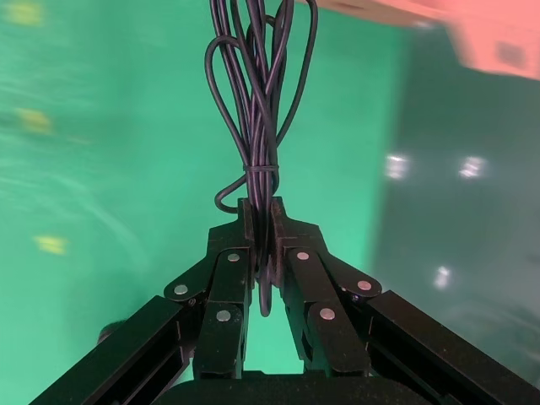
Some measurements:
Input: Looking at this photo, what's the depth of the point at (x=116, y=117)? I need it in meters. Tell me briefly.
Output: The depth of the point at (x=116, y=117) is 0.227 m.
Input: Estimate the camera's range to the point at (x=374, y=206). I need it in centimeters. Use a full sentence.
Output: Relative to the camera, the point at (x=374, y=206) sits at a depth of 40.0 cm.
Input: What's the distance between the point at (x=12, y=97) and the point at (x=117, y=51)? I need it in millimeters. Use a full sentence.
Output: In the real scene, the point at (x=12, y=97) and the point at (x=117, y=51) are separated by 65 mm, point to point.
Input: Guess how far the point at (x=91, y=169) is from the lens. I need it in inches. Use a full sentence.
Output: The range from the camera to the point at (x=91, y=169) is 8.9 in.
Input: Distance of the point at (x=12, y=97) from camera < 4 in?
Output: No.
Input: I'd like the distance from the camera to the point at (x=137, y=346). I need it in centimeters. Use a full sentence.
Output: The point at (x=137, y=346) appears at a camera distance of 7.9 cm.
